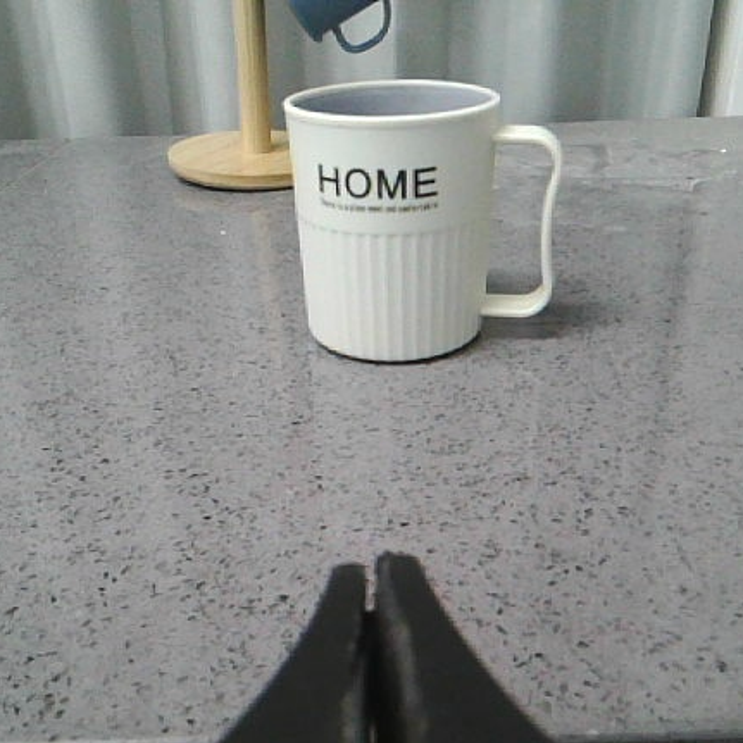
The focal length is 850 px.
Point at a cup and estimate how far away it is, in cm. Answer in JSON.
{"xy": [392, 223], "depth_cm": 31.3}
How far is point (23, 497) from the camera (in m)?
0.269
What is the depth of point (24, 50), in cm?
73.1
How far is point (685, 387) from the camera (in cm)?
32.2
